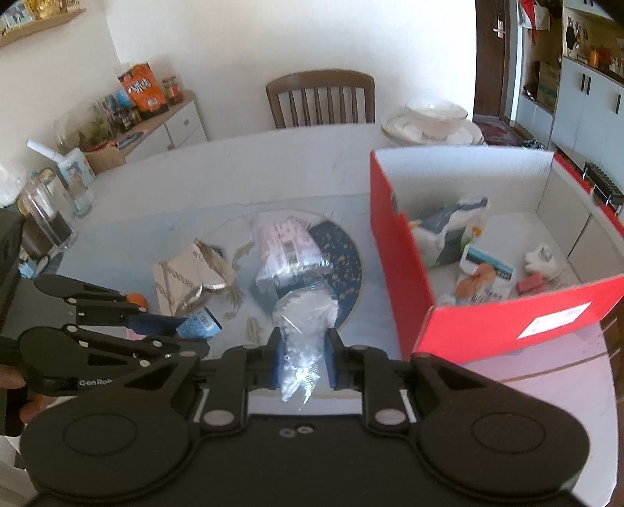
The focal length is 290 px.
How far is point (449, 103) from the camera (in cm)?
44.9
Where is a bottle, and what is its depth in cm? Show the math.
Pixel: (197, 323)
Endpoints: (189, 316), (206, 340)
Apparent span = √((206 − 189)² + (340 − 316)²) = 29 px
Real span ≈ 2.3 cm
Distance = focal length × real span / apparent span = 290 × 2.3 / 29 = 23.0 cm
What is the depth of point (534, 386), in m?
0.198
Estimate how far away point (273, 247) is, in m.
0.312
